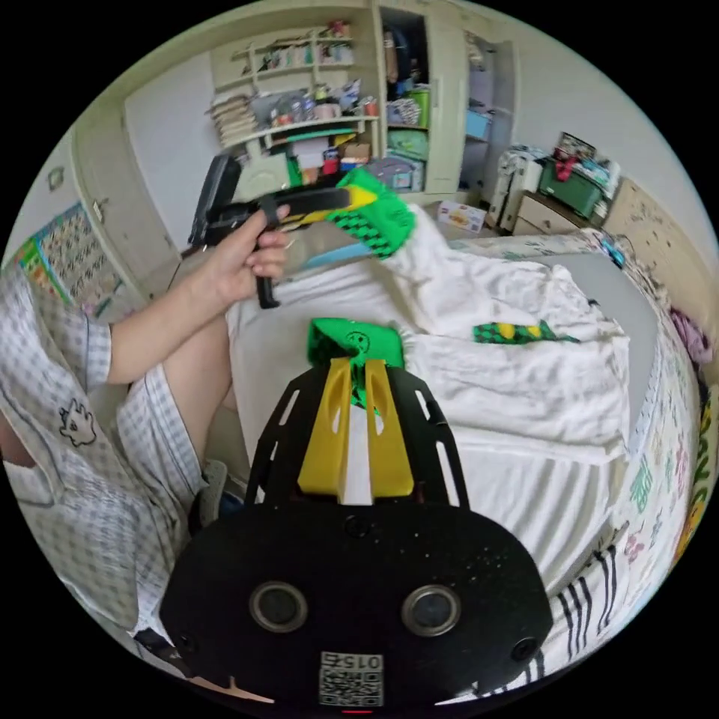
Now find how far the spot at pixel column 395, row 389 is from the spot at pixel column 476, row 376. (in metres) The Euclidean distance from the spot at pixel column 476, row 376 to the spot at pixel column 395, row 389 measures 0.225 m.
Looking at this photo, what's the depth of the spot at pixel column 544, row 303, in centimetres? From the lens, the spot at pixel column 544, row 303 is about 34.8 cm away.
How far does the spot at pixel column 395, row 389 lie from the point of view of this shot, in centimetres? Seen from the camera, the spot at pixel column 395, row 389 lies at a depth of 9.5 cm.
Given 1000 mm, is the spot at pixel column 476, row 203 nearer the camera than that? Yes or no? No
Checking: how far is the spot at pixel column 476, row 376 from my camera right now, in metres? In camera coordinates, the spot at pixel column 476, row 376 has a depth of 0.266 m.
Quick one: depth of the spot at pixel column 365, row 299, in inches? In camera coordinates, the spot at pixel column 365, row 299 has a depth of 14.0 in.
